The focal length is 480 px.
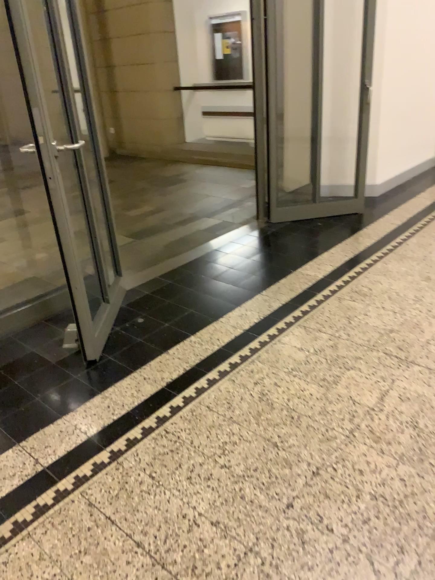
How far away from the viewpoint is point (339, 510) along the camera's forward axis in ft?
5.12

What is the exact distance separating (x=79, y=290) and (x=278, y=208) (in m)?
2.46

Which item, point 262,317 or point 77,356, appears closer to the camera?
point 77,356

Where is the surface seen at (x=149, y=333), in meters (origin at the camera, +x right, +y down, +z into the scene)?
(-0.37, 0.27, 2.65)

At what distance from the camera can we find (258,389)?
2.15 metres

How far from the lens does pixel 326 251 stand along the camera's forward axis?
3523mm

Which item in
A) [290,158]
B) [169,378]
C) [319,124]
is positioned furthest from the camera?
[290,158]

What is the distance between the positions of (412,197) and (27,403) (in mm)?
3815

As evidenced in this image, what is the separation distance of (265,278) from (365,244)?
917mm

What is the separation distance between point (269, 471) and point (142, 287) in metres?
1.72

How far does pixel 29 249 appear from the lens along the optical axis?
4.03 metres

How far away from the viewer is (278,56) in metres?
4.18

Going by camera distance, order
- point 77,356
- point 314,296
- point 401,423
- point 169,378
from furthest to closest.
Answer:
point 314,296 > point 77,356 > point 169,378 > point 401,423

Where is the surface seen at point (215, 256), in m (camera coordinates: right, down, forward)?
(-0.01, -0.21, 3.59)

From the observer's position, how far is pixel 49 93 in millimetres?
1917

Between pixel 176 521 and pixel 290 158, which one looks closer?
pixel 176 521

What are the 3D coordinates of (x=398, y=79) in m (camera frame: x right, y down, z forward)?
(1.63, -1.83, 4.33)

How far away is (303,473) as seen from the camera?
1.70 m

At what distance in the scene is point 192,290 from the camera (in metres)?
3.09

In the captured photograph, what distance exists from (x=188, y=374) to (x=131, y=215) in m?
2.70

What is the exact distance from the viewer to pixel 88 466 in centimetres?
180

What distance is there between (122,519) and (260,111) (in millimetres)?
3210
